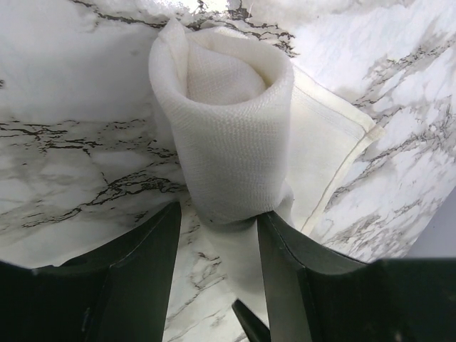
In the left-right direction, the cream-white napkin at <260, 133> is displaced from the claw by 1.7 cm to the right.
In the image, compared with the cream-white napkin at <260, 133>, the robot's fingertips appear lower.
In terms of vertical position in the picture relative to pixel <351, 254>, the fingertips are further up.
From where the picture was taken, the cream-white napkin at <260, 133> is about 10.2 cm away.
